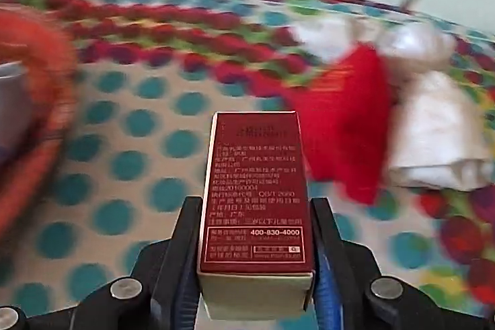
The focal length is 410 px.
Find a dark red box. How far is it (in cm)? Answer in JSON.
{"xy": [255, 193], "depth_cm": 10.9}
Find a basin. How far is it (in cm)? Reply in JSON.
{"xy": [16, 200], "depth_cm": 17.5}
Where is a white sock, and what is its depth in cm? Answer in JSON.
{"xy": [440, 140], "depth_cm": 21.5}
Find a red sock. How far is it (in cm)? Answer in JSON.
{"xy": [346, 126], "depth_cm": 22.2}
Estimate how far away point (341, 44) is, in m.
0.29
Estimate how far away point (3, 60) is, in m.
0.32
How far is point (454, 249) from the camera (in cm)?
20.4
